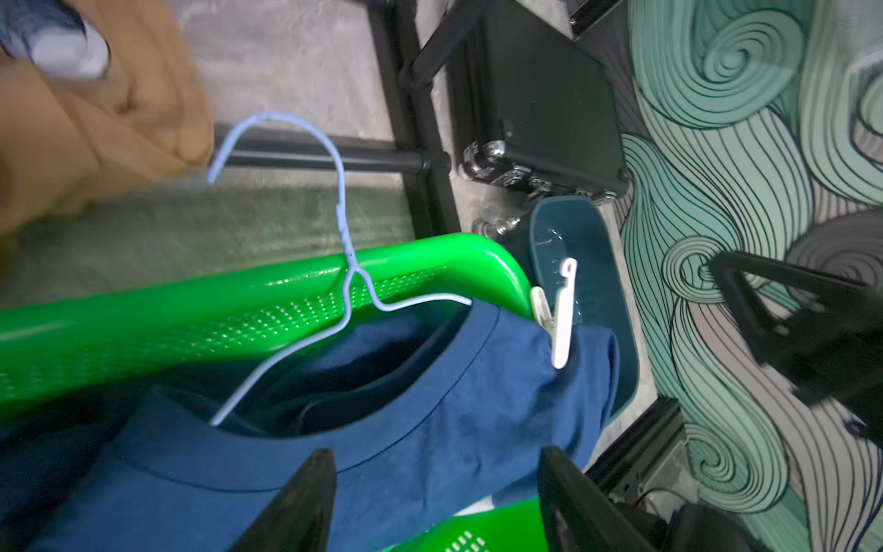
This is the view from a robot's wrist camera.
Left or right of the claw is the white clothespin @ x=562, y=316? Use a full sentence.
To center on the white clothespin @ x=562, y=316, the arm must translate right.

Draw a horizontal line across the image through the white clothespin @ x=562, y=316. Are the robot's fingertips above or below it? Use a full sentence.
The robot's fingertips appear below the white clothespin @ x=562, y=316 in the image.

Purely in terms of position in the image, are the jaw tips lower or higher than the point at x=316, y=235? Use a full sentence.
In the image, the jaw tips appear lower than the point at x=316, y=235.

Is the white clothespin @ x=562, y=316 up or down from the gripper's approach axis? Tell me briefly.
Shift down.

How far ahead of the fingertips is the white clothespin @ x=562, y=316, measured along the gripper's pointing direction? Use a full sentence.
Moving straight along its axis, the tool tip reaches the level of the white clothespin @ x=562, y=316 after 128 millimetres.

